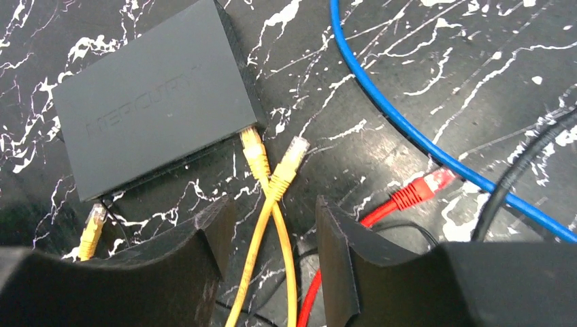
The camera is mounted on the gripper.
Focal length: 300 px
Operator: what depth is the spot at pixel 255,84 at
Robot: About 22.2 cm
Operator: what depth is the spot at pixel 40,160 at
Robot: About 27.5 cm
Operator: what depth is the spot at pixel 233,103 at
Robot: About 19.8 cm
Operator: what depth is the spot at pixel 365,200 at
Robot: About 19.8 cm
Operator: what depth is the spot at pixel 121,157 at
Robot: About 22.0 cm
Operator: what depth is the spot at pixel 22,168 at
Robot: About 28.0 cm
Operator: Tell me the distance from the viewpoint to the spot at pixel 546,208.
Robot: About 17.2 cm
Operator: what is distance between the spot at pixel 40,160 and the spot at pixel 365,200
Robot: About 29.7 cm
